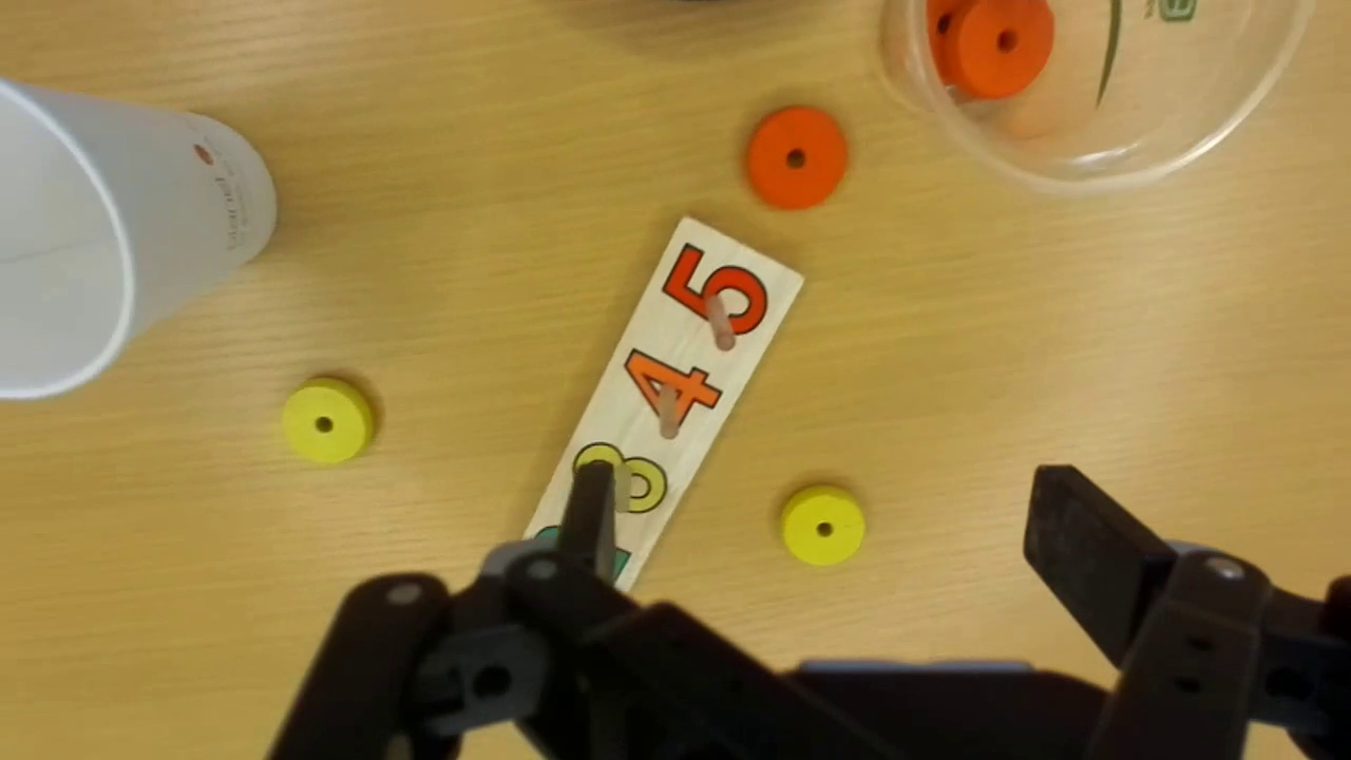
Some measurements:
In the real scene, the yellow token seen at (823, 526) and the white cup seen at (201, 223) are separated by 10 inches, point to point.
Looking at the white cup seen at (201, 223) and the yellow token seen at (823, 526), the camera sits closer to the white cup.
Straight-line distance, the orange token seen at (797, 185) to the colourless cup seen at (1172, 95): 6 inches.
